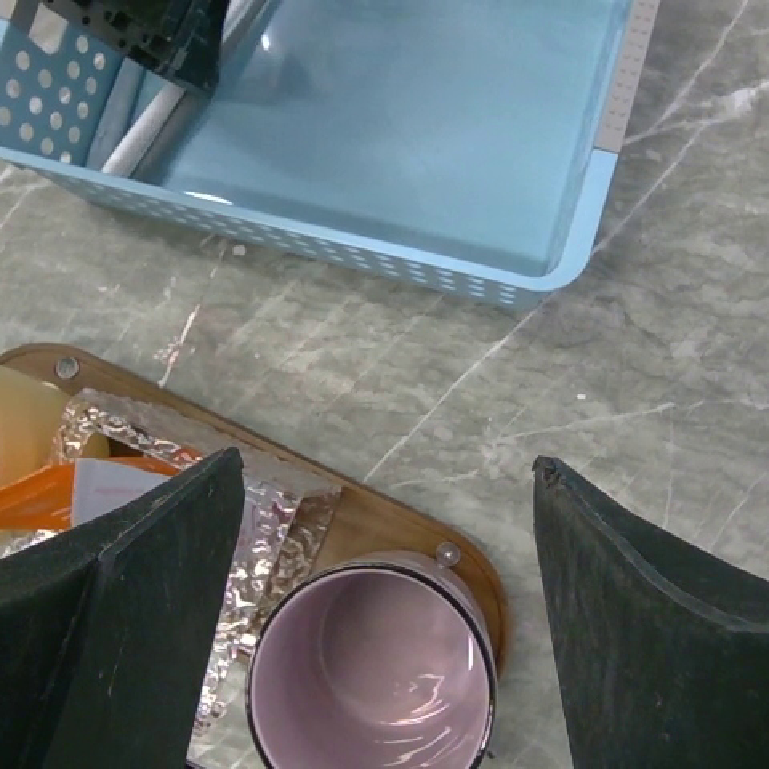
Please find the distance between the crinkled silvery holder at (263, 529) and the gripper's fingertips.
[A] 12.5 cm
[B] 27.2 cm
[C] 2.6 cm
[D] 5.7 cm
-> [A] 12.5 cm
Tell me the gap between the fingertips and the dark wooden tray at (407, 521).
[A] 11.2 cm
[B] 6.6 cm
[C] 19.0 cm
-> [C] 19.0 cm
